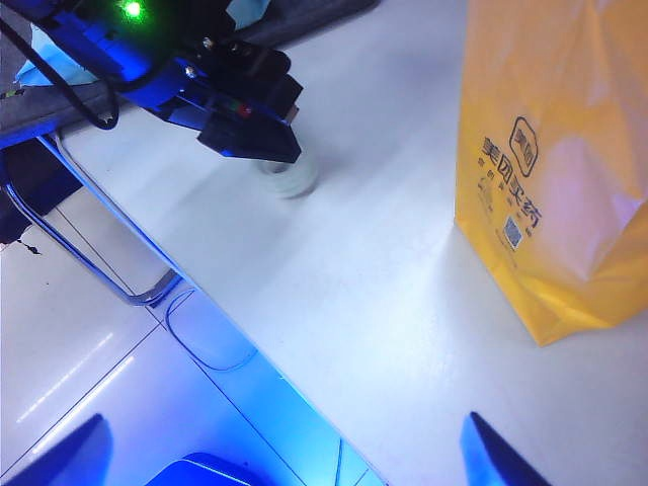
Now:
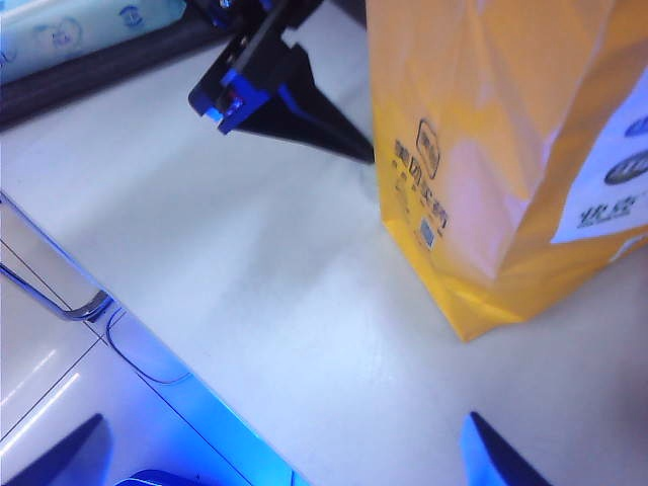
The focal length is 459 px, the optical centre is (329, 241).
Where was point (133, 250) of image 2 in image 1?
[212, 238]
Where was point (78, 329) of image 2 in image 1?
[140, 313]
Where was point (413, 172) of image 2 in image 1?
[502, 170]
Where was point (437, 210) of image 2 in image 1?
[529, 208]
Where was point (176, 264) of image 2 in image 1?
[252, 254]
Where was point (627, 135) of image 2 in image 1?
out of view
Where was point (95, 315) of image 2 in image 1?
[156, 301]
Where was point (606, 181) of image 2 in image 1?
out of view
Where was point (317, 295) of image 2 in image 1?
[388, 290]
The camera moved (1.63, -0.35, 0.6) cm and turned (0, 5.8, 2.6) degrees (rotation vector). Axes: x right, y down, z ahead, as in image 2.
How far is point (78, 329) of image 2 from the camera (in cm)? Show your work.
Match in image 1: (140, 313)
Lens distortion: small
Corrected for the turn = (140, 313) rotated by (0, -5.8, -2.6) degrees = (87, 327)
Disparity in x = 87 - 78 = 9 px, too small to triangulate
Depth by eye: about 114.6 cm
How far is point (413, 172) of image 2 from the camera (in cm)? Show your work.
Match in image 1: (502, 170)
Lens distortion: small
Corrected for the turn = (502, 170) rotated by (0, -5.8, -2.6) degrees = (447, 166)
Disparity in x = 447 - 413 = 34 px
Pixels from centre = 447 - 329 = 118 px
Depth = (focal length * move right - pixels from centre * move ahead) / disparity = (459 * 1.63 - 118 * 0.6) / 34 = (748.17 - 70.8) / 34 = 677.37 / 34 = 19.9 cm
